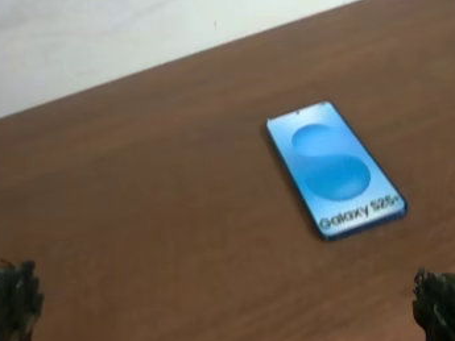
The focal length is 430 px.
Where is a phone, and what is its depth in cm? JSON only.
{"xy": [354, 199], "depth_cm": 35.9}
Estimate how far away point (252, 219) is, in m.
0.375
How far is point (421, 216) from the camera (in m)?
0.343
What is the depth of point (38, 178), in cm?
47.1
